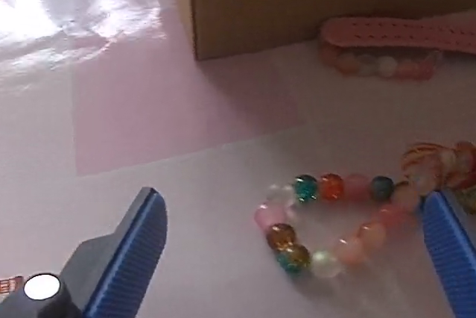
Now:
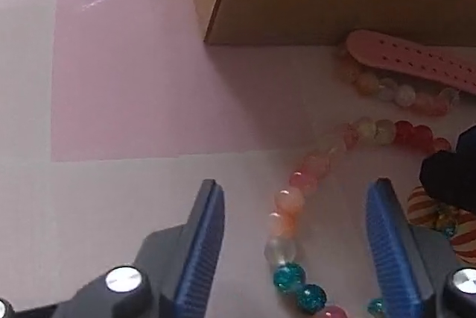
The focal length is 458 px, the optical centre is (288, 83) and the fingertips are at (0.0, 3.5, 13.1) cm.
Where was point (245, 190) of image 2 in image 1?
[241, 175]
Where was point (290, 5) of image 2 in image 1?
[258, 11]
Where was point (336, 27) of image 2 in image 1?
[309, 20]
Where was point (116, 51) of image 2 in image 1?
[124, 83]
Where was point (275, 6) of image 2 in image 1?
[245, 15]
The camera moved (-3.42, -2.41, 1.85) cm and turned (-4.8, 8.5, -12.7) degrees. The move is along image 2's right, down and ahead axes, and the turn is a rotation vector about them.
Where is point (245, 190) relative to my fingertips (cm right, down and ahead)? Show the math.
Same point in image 1: (241, 175)
Lens distortion: small
With the camera's turn undone = (241, 175) rotated by (4.8, -8.5, 12.7) degrees = (157, 118)
Shift in x = 157 - 245 = -88 px
Pixels from centre = 157 - 288 = -131 px
Depth = (focal length * move right - pixels from centre * move ahead) / shift = (458 * (-3.42) - (-131) * 1.85) / (-88) = (-1566.36 - (-242.35)) / (-88) = -1324.01 / (-88) = 15.0 cm
Right of the camera = (x - centre x) * depth / focal length = (245 - 288) * 15.0 / 458 = -1.4 cm
Down from the camera = (y - centre y) * depth / focal length = (190 - 83) * 15.0 / 458 = 3.5 cm
Offset = (right, down, depth) - fingertips = (-1.4, 3.5, 15.0) - (0.0, 3.5, 13.1) = (-1.4, 0.0, 1.9) cm
Between the fingers? no
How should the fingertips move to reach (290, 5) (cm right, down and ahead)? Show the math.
Same point in image 1: (258, 11)
Lens distortion: small
With the camera's turn undone = (258, 11) rotated by (4.8, -8.5, 12.7) degrees = (210, -43)
Shift in x = 210 - 290 = -80 px
Pixels from centre = 210 - 288 = -78 px
Depth = (focal length * move right - pixels from centre * move ahead) / shift = (458 * (-3.42) - (-78) * 1.85) / (-80) = (-1566.36 - (-144.3)) / (-80) = -1422.06 / (-80) = 17.8 cm
Right of the camera = (x - centre x) * depth / focal length = (290 - 288) * 17.8 / 458 = 0.1 cm
Down from the camera = (y - centre y) * depth / focal length = (5 - 83) * 17.8 / 458 = -3.0 cm
Offset = (right, down, depth) - fingertips = (0.1, -3.0, 17.8) - (0.0, 3.5, 13.1) = (0.1, -6.5, 4.7) cm
Between the fingers? no
